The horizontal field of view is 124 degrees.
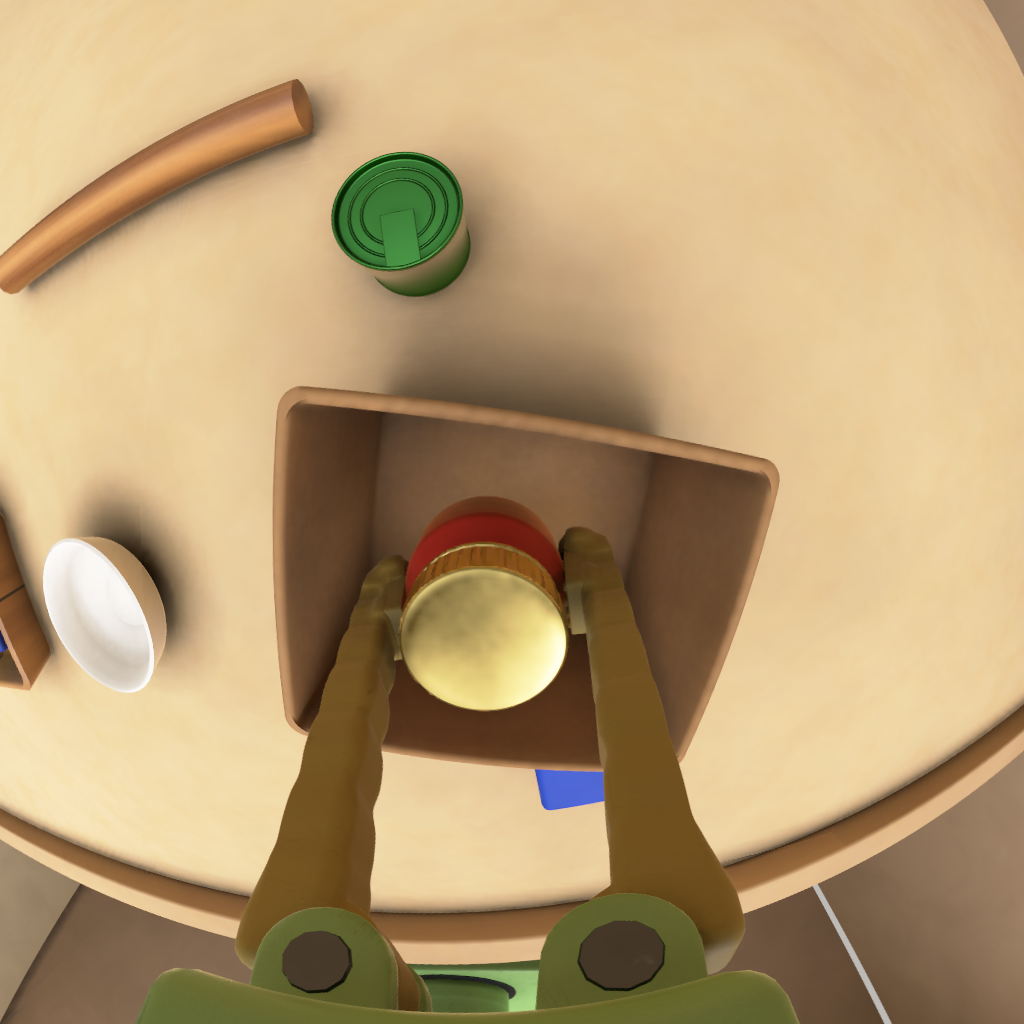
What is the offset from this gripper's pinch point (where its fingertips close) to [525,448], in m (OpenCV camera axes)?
(0.015, -0.055, 0.065)

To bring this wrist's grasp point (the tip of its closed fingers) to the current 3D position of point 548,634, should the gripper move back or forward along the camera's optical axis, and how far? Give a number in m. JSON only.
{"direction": "back", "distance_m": 0.055}

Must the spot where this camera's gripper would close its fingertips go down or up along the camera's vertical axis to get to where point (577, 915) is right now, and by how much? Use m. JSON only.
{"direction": "down", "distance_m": 0.023}

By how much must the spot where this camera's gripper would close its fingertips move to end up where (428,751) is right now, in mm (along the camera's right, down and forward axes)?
(-23, 67, -11)

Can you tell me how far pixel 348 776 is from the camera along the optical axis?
0.07 metres

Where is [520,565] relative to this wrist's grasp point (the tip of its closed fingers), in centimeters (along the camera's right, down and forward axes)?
(1.1, -1.0, -5.3)

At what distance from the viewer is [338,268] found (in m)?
0.21

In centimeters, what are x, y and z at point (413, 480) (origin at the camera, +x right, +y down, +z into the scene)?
(-5.1, -1.6, 23.9)

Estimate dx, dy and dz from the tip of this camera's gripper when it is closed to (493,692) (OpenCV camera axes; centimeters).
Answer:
(0.3, 2.5, -5.1)

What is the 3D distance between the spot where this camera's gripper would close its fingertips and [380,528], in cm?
9.7

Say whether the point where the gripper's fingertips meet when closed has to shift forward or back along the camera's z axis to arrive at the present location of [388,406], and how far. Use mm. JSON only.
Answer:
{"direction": "back", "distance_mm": 44}

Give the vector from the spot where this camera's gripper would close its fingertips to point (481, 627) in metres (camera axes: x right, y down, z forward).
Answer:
(0.001, 0.005, -0.057)

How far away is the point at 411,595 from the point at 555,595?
3.7 centimetres

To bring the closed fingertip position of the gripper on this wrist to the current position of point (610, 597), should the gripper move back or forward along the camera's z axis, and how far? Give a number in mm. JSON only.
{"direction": "back", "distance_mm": 49}

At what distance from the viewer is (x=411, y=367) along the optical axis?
0.23 meters

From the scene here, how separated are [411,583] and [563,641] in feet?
0.17

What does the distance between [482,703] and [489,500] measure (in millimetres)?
67

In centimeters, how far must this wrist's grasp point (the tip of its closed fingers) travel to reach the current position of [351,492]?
7.5

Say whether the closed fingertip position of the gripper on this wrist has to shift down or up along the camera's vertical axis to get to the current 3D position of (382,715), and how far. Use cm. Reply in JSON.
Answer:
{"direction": "down", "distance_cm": 2.4}

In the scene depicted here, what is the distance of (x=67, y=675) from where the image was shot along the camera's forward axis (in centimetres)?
27.7
